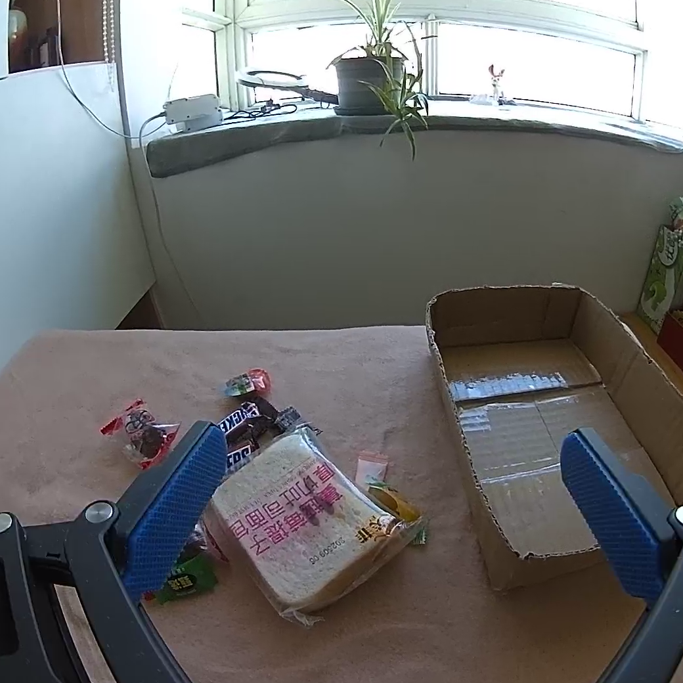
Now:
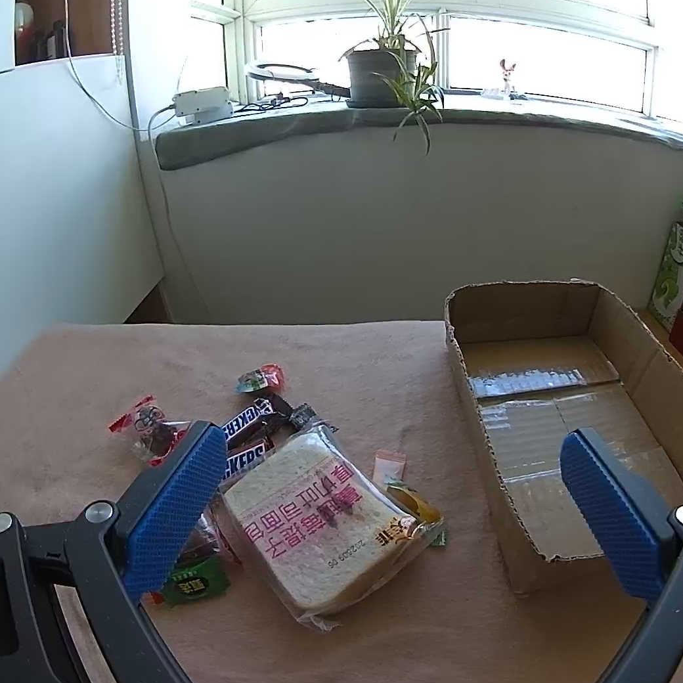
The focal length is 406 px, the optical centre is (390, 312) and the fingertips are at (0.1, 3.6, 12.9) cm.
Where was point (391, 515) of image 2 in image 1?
[371, 514]
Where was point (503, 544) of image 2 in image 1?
[482, 542]
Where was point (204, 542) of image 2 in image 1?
[191, 540]
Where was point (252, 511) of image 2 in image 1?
[237, 510]
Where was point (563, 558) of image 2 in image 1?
[537, 555]
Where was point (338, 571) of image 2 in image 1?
[321, 567]
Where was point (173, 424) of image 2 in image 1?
[163, 427]
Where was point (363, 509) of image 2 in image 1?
[344, 508]
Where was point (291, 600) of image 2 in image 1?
[275, 596]
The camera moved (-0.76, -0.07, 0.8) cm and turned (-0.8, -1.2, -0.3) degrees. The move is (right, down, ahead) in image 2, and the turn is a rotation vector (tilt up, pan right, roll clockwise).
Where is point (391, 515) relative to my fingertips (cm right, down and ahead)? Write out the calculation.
Same point in image 1: (371, 514)
Lens distortion: too large to triangulate
Depth by eye ≈ 19.8 cm
Right of the camera ≈ 0.1 cm
Down from the camera ≈ 10.9 cm
From the fingertips = (right, down, depth) − fingertips = (0.1, 10.9, 19.8) − (0.1, 3.6, 12.9) = (0.0, 7.3, 6.9) cm
If I closed now, would that point be between the fingertips? no
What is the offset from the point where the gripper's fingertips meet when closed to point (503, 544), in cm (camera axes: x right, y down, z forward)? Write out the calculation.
Same point in image 1: (482, 542)
Lens distortion: too large to triangulate
Depth by eye ≈ 20.6 cm
Right of the camera ≈ 6.7 cm
Down from the camera ≈ 13.8 cm
From the fingertips = (right, down, depth) − fingertips = (6.7, 13.8, 20.6) − (0.1, 3.6, 12.9) = (6.6, 10.2, 7.7) cm
If I closed now, would that point be between the fingertips? no
